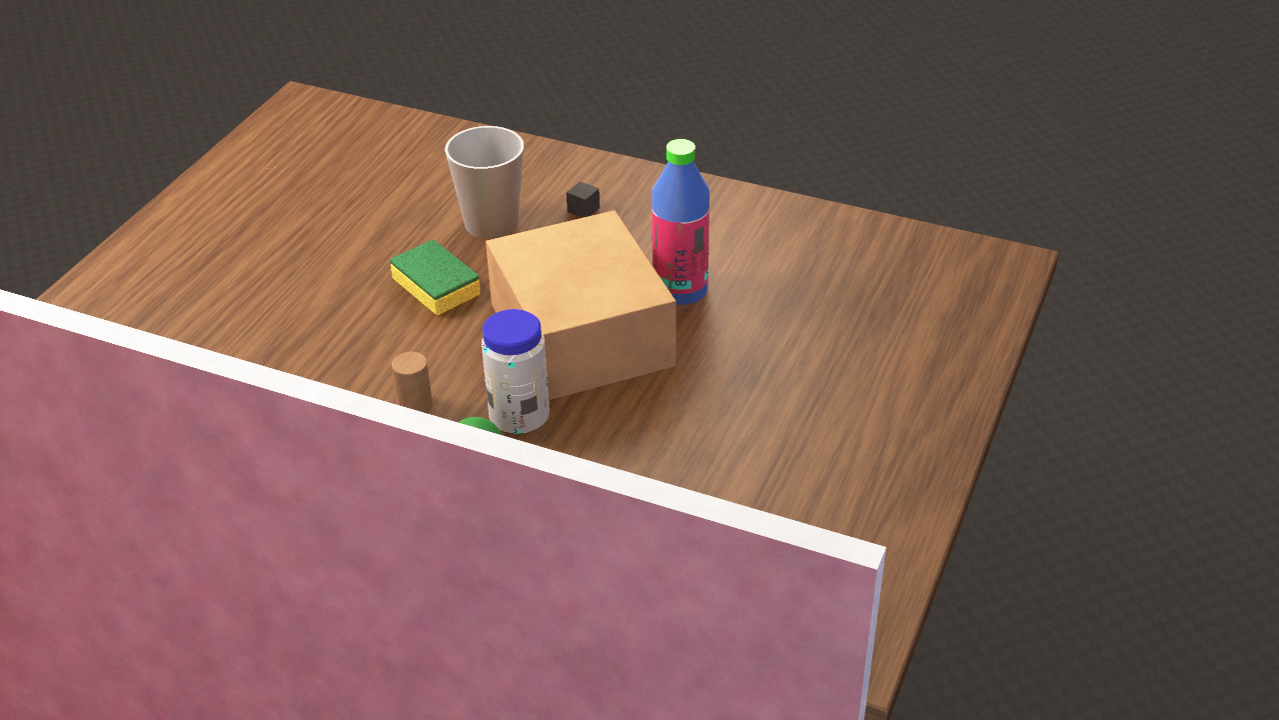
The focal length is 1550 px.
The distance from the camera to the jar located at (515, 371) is 150 centimeters.
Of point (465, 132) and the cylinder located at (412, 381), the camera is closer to the cylinder located at (412, 381).
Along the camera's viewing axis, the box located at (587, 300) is 158 centimeters out.
